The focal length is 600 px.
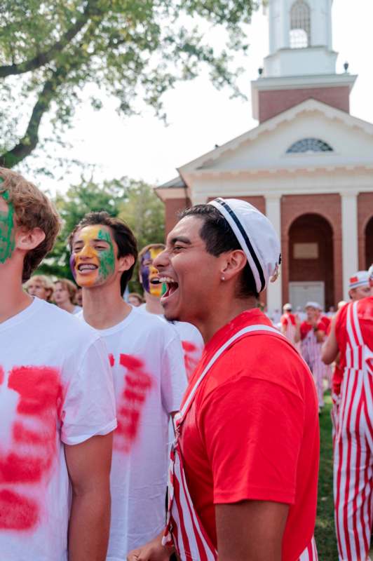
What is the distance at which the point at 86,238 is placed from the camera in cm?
346

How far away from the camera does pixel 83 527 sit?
1881 mm

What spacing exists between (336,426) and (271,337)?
409 centimetres

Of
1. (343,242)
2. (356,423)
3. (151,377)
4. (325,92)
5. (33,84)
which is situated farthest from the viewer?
(325,92)

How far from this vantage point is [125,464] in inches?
113

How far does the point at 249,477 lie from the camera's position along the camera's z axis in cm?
135

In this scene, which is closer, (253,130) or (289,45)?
(253,130)

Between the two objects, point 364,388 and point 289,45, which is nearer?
point 364,388

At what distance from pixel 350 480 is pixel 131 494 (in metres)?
2.14

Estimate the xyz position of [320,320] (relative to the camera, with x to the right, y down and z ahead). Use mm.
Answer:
(3022, 892, 13602)

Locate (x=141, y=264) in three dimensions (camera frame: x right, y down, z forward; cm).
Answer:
(-39, -14, 530)

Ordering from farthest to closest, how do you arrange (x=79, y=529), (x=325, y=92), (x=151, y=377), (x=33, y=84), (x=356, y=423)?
(x=325, y=92)
(x=33, y=84)
(x=356, y=423)
(x=151, y=377)
(x=79, y=529)

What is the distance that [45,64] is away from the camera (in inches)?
419

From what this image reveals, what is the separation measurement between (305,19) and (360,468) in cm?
3820

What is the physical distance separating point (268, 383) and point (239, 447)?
161 mm

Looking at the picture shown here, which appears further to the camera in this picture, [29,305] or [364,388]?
[364,388]

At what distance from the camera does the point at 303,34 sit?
1485 inches

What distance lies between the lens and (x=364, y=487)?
14.3 feet

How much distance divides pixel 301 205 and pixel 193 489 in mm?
29513

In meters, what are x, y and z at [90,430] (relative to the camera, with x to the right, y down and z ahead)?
(-0.30, 0.47, 1.89)

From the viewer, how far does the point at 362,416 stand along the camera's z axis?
4.30 meters

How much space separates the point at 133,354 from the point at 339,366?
2.45 m

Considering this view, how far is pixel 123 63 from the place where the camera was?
1191 centimetres
